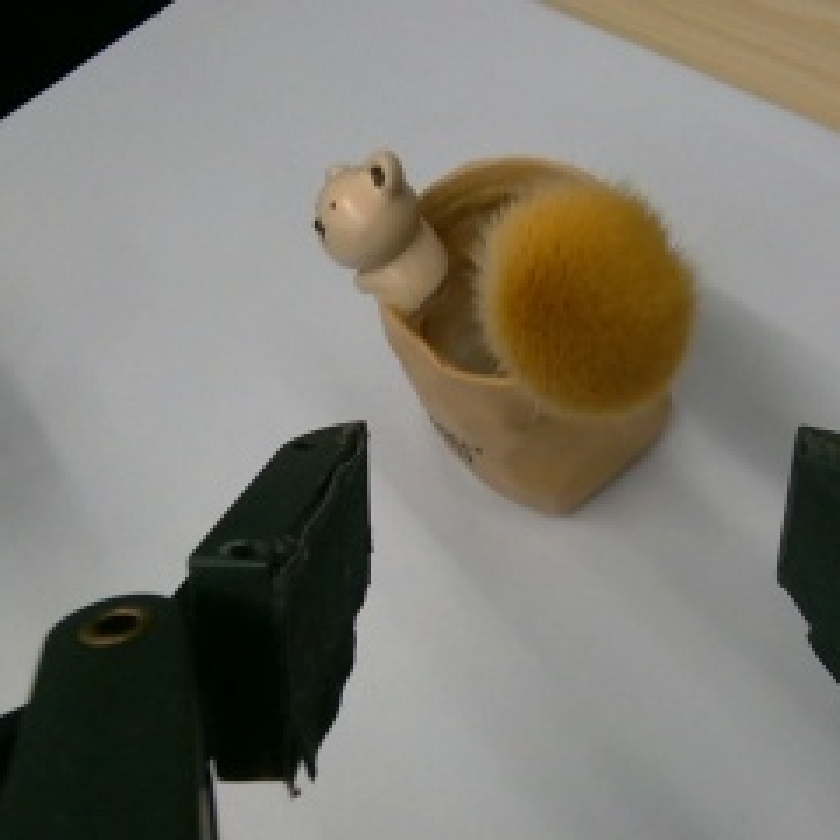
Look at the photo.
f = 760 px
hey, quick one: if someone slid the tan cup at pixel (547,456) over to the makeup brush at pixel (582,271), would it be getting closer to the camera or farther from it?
Closer.

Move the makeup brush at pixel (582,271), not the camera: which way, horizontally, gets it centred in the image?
Left.

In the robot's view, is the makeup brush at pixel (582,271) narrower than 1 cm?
No.

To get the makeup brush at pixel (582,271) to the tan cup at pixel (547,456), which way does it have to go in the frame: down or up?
Down.

